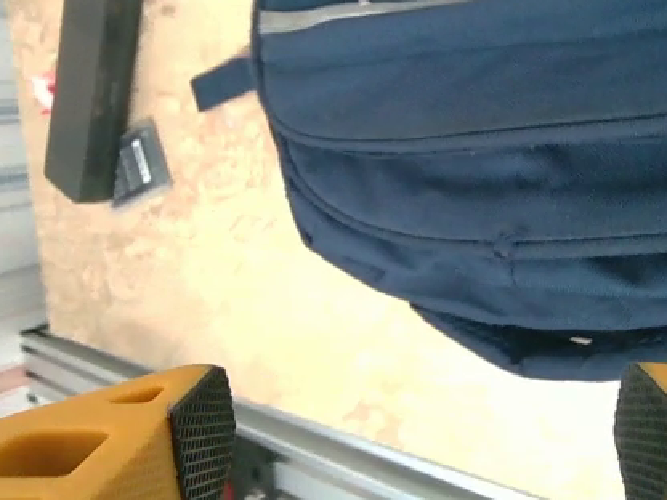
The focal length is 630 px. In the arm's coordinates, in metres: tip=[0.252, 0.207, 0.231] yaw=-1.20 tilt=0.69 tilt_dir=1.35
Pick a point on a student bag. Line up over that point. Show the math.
Student bag: pixel (586, 90)
Going straight down, the gripper lands at: (627, 258)
Error right in the picture: about -0.015 m
Error up in the picture: about 0.047 m
Picture right, in the arm's axes = (cos(yaw), sin(yaw)) = (cos(-1.20), sin(-1.20)) = (0.362, -0.932)
Picture up, in the arm's axes = (-sin(yaw), cos(yaw)) = (0.932, 0.362)
Move = error right * picture right + error up * picture up = -0.015 * (0.362, -0.932) + 0.047 * (0.932, 0.362) = (0.038, 0.031) m
Goal = tip + move = (0.252, 0.207) + (0.038, 0.031) = (0.290, 0.238) m
Length of the move = sqrt(0.038^2 + 0.031^2) = 0.049 m
Lined up to begin with (within 0.02 m)? 0.049 >= 0.02, so no
